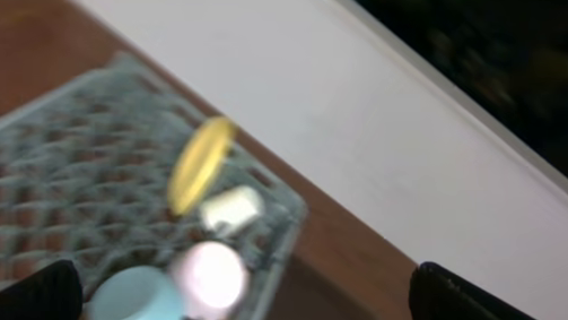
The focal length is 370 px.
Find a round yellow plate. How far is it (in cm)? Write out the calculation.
Pixel: (195, 163)
Edge pixels: (171, 209), (227, 119)
Size in pixels = sqrt((227 - 171)^2 + (209 - 119)^2) = 106 px
Physical size: about 17.2 cm
Depth = focal length * physical size / size in pixels = 370 * 17.2 / 106 = 60.0 cm
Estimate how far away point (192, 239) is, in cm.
65.4
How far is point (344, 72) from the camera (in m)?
0.748
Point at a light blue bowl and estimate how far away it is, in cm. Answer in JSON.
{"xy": [134, 305], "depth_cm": 44.0}
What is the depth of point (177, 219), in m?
0.653
